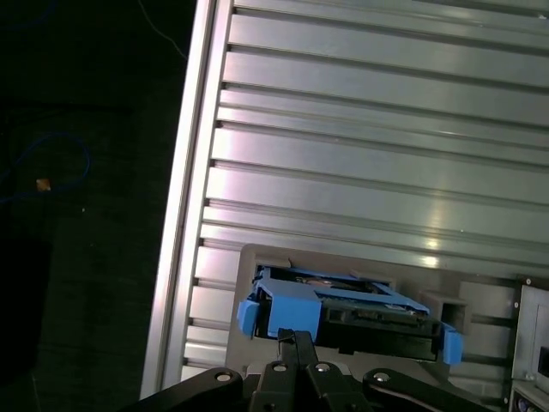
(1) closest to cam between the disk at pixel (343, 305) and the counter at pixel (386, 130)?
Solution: the disk
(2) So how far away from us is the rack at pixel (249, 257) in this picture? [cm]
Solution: 33.0 cm
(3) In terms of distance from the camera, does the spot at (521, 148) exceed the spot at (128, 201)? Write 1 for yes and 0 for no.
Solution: 0
